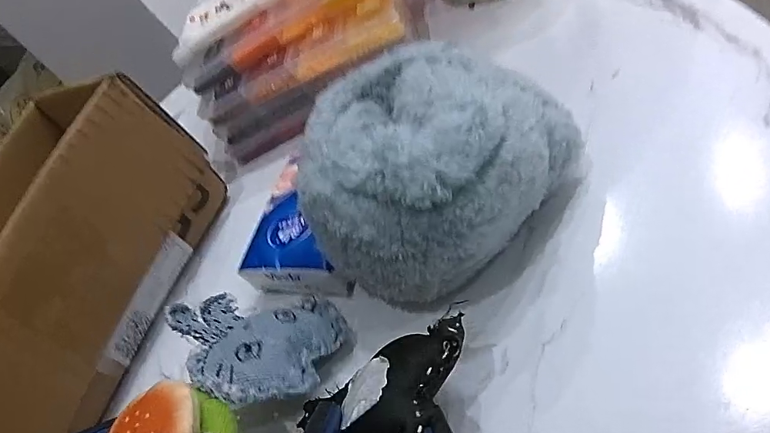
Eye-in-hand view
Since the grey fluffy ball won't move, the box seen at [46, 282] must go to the right in the image to meet it.
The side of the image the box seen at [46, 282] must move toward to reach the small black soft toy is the right.
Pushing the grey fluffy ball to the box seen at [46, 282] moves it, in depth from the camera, farther
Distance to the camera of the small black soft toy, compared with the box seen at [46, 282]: closer.
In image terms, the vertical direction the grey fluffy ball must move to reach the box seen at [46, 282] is down.
